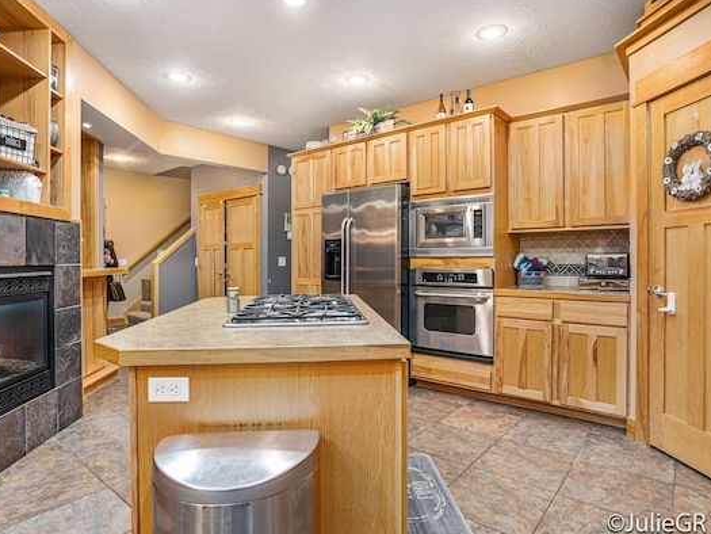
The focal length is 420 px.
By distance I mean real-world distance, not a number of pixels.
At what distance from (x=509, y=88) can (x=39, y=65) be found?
3.52m

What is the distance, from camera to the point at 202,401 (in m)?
1.24

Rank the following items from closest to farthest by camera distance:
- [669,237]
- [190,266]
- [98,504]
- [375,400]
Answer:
[375,400] < [98,504] < [669,237] < [190,266]

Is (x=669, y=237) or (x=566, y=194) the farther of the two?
(x=566, y=194)

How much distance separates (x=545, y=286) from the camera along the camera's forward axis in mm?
3444

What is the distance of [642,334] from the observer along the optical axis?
8.41 feet

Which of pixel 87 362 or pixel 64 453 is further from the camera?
pixel 87 362

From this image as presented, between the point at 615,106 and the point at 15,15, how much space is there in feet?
13.0

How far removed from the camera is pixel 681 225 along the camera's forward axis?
2318mm

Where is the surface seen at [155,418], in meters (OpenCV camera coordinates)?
(-0.59, 0.45, 1.24)

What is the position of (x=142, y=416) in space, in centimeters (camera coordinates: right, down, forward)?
(-63, 44, 124)

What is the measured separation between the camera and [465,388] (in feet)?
11.3

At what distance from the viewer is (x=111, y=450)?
2477 mm

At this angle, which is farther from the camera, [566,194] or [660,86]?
[566,194]

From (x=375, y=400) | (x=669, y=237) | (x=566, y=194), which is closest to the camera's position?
(x=375, y=400)

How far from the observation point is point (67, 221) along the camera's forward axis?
112 inches

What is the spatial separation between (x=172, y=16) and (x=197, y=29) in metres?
0.18

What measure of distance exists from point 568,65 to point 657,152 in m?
1.28

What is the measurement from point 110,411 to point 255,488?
2734mm

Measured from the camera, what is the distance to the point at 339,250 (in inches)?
159

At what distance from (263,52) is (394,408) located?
9.44ft

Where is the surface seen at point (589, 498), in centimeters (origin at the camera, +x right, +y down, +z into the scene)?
(110, 108, 200)

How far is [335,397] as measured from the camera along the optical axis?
128 centimetres
